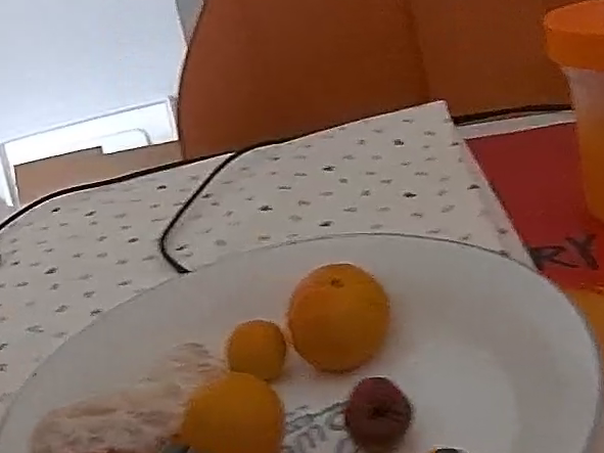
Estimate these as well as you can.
**Question:** If the smaller orange fruit at column 232, row 427 is dragged toward the large orange at column 339, row 308, which side of the smaller orange fruit at column 232, row 427 leads, right or left? Return JSON.
**Answer:** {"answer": "right"}

**Question:** If the photo were rotated 180 degrees, would the large orange at column 339, row 308 be to the left or right of the smaller orange fruit at column 232, row 427? Return JSON.
**Answer:** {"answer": "left"}

**Question:** Which way, left or right, is the wrong direction to pan the camera to centre the white plate at column 499, row 368? Return JSON.
**Answer:** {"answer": "left"}

**Question:** With pixel columns counted from the left edge, is the centre column minus the white plate at column 499, row 368's column negative or positive? Return JSON.
**Answer:** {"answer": "negative"}

